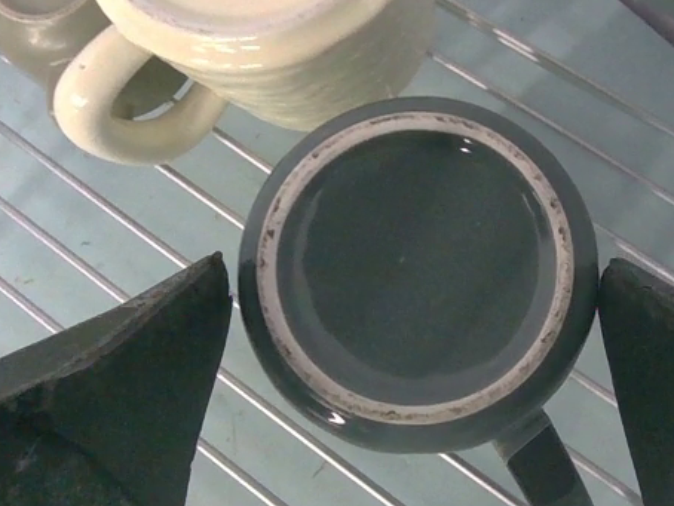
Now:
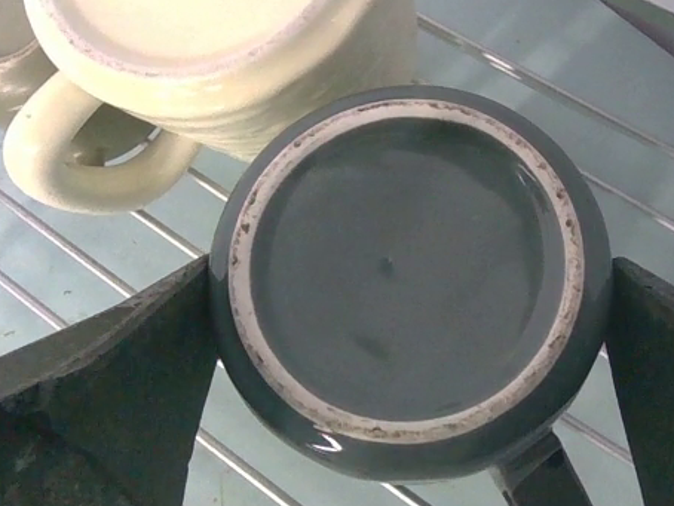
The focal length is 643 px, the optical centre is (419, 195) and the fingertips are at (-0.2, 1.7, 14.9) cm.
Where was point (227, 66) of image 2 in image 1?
[277, 26]
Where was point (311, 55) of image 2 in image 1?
[349, 22]
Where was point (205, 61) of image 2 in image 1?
[254, 21]
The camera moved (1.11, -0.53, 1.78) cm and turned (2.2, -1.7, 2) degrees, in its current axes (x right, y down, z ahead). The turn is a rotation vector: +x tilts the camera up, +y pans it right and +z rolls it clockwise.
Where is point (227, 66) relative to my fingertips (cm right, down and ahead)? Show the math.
Same point in image 1: (277, 26)
Lens distortion: small
With the camera's turn undone = (277, 26) rotated by (-2.2, 1.7, -2) degrees = (293, 58)
Parallax in x = 293 - 227 = 66 px
Pixels from centre = 293 - 419 = -126 px
Depth = (focal length * move right - pixels from centre * move ahead) / parallax = (643 * 1.11 - (-126) * 1.78) / 66 = (713.73 - (-224.28)) / 66 = 938.01 / 66 = 14.2 cm
Right of the camera = (x - centre x) * depth / focal length = (227 - 419) * 14.2 / 643 = -4.2 cm
Down from the camera = (y - centre y) * depth / focal length = (66 - 195) * 14.2 / 643 = -2.8 cm
Offset = (right, down, depth) - fingertips = (-4.2, -2.8, 14.2) - (-0.2, 1.7, 14.9) = (-4.0, -4.5, -0.7) cm
Between the fingers? no
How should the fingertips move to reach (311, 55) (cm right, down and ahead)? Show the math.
Same point in image 1: (349, 22)
Lens distortion: small
With the camera's turn undone = (349, 22) rotated by (-2.2, 1.7, -2) degrees = (363, 51)
Parallax in x = 363 - 311 = 52 px
Pixels from centre = 363 - 419 = -56 px
Depth = (focal length * move right - pixels from centre * move ahead) / parallax = (643 * 1.11 - (-56) * 1.78) / 52 = (713.73 - (-99.68)) / 52 = 813.41 / 52 = 15.6 cm
Right of the camera = (x - centre x) * depth / focal length = (311 - 419) * 15.6 / 643 = -2.6 cm
Down from the camera = (y - centre y) * depth / focal length = (55 - 195) * 15.6 / 643 = -3.4 cm
Offset = (right, down, depth) - fingertips = (-2.6, -3.4, 15.6) - (-0.2, 1.7, 14.9) = (-2.4, -5.1, 0.7) cm
Between the fingers? no
